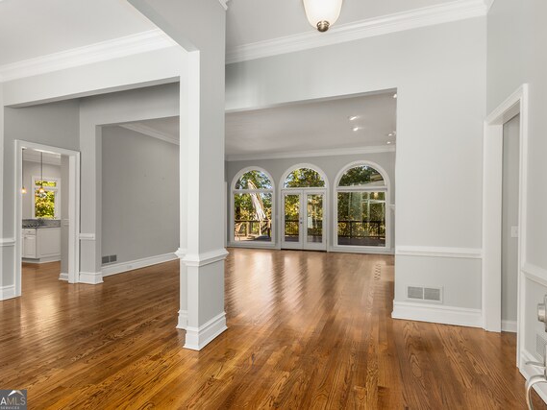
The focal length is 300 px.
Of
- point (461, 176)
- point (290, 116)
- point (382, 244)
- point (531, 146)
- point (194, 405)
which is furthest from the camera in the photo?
point (382, 244)

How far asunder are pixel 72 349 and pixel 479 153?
14.0ft

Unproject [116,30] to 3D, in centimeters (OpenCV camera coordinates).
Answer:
(-170, -190, 320)

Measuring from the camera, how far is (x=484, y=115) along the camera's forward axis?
3000 mm

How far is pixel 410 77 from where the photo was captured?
10.6 feet

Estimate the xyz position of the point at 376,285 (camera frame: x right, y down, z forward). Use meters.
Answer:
(1.66, 1.30, 4.78)

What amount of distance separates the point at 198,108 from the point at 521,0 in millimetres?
2669

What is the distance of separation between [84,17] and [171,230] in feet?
16.6

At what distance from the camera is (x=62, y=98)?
3.88m

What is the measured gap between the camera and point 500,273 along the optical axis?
2.95 meters

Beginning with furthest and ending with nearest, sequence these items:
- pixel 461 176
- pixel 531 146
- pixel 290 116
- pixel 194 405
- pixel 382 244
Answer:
pixel 382 244 > pixel 290 116 > pixel 461 176 > pixel 531 146 > pixel 194 405

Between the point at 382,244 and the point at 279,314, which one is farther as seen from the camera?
the point at 382,244

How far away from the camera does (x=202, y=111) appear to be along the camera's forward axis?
104 inches

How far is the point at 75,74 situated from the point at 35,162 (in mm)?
6520

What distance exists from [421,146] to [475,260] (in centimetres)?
131

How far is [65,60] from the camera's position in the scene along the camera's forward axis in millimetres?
3728

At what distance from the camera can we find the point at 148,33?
3.25 meters

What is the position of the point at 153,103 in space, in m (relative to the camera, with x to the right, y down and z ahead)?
(-1.76, -1.50, 4.33)

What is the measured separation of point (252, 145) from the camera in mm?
8272

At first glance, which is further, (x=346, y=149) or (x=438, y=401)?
(x=346, y=149)

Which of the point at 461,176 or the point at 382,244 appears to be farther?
the point at 382,244

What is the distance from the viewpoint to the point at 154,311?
139 inches

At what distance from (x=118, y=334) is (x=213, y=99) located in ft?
8.09
